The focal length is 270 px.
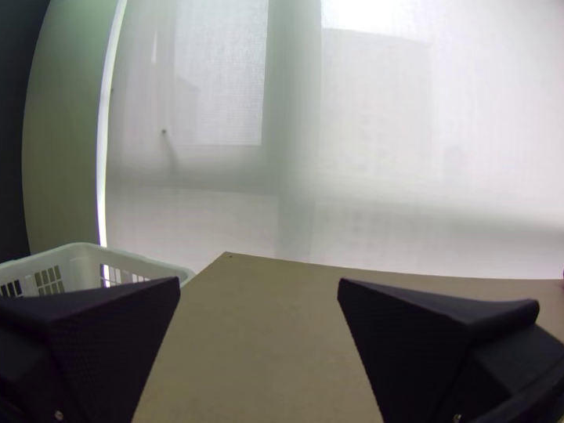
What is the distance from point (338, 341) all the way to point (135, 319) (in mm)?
297

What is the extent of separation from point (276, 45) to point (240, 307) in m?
0.555

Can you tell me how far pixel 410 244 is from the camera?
1.888ft

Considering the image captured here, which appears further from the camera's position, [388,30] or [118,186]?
[118,186]

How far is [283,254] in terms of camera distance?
620mm

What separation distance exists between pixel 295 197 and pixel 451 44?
1.868ft

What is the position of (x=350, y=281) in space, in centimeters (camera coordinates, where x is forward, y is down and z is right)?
(10.0, 2.7, 2.7)

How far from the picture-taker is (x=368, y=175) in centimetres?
57.0

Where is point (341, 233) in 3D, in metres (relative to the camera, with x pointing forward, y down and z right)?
(0.596, 0.048, 0.135)

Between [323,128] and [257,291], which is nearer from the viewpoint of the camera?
[257,291]

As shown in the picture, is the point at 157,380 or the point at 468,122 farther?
the point at 468,122

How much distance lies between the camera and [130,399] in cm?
5.8

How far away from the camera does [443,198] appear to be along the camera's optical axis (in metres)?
0.551

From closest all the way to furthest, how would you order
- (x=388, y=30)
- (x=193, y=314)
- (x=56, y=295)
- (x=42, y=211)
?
(x=56, y=295) < (x=193, y=314) < (x=388, y=30) < (x=42, y=211)

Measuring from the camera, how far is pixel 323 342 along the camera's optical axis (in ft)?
0.998

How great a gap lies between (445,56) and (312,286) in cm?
61.8

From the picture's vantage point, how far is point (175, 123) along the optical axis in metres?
0.602

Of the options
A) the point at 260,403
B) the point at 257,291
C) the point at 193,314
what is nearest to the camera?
the point at 260,403

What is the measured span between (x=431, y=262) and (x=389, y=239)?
129mm

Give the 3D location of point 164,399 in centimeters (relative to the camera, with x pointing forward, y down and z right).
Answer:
(18.6, 17.3, -10.4)

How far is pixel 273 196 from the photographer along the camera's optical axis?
0.603 m

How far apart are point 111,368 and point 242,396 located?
0.205 meters

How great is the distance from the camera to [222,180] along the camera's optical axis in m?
0.611
